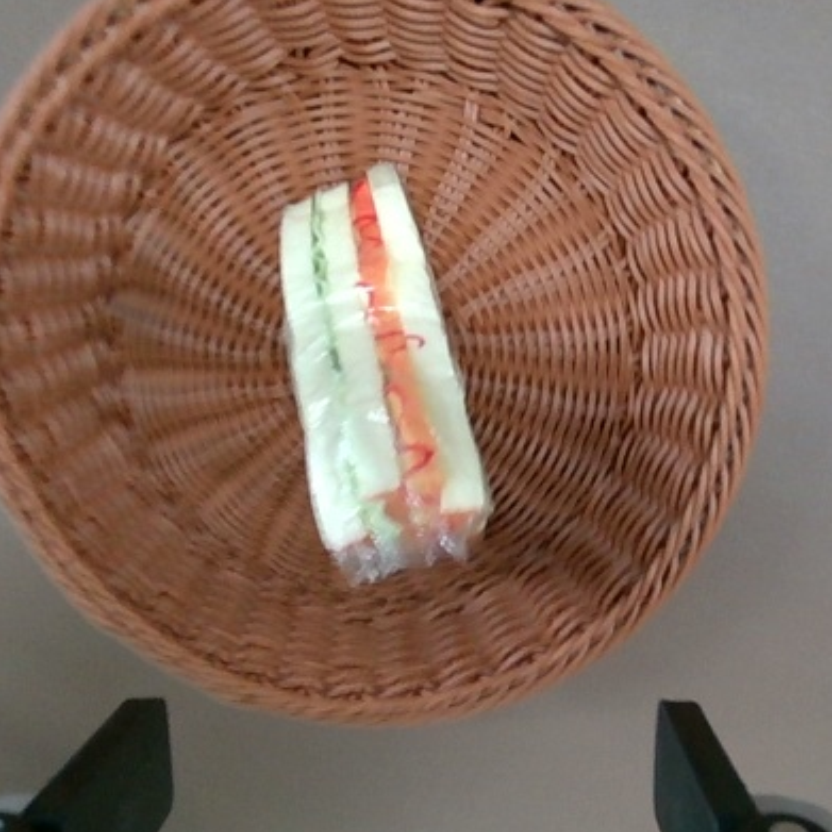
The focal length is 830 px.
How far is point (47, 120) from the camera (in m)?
0.28
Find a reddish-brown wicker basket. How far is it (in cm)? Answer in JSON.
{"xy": [622, 205], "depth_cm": 31.3}
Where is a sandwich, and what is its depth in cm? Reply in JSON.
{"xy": [373, 386], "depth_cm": 26.1}
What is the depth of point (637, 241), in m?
0.32
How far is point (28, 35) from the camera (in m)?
0.32
